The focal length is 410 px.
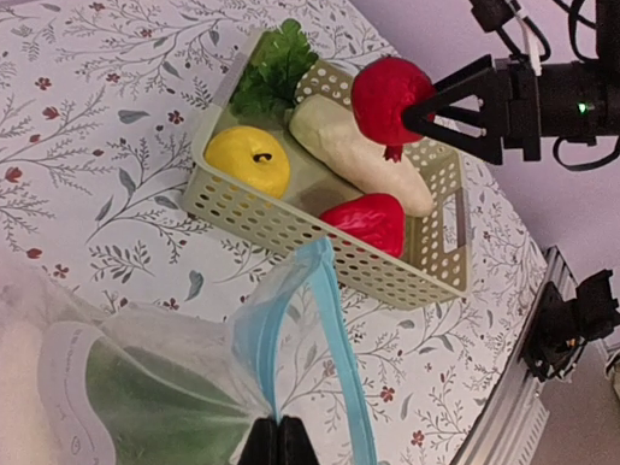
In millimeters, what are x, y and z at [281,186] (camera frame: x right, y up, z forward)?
(-24, 38, 338)

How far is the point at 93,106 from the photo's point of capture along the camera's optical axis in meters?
0.345

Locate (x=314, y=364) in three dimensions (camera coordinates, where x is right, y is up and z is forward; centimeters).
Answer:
(0.5, -11.7, 35.3)

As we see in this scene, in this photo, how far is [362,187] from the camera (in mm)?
455

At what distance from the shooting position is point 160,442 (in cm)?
23.9

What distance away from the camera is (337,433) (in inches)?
13.20

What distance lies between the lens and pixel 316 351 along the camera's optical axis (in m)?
0.359

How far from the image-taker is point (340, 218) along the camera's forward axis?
371mm

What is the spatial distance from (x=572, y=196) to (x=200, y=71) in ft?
2.247

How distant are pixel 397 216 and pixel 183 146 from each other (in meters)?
0.219

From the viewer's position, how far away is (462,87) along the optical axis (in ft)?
0.843

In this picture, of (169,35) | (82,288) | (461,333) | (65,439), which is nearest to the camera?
(65,439)

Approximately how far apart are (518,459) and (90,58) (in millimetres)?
710

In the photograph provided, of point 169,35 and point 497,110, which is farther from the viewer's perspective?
point 169,35

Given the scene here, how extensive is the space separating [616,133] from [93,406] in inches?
16.44

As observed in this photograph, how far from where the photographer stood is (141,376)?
25.1 centimetres

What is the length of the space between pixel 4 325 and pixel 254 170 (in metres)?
0.228

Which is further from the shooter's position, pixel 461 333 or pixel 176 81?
pixel 461 333

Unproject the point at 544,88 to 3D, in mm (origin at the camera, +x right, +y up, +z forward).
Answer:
(170, 101, 250)

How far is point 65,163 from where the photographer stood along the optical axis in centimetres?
30.9

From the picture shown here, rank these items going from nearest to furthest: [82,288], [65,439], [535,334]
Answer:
[65,439]
[82,288]
[535,334]

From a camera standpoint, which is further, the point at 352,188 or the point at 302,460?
the point at 352,188

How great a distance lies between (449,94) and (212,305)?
0.811 ft
